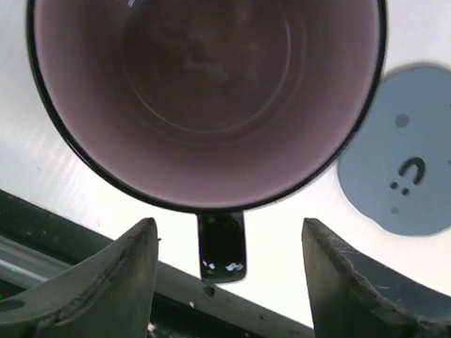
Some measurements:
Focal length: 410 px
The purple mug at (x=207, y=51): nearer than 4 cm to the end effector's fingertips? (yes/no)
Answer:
no
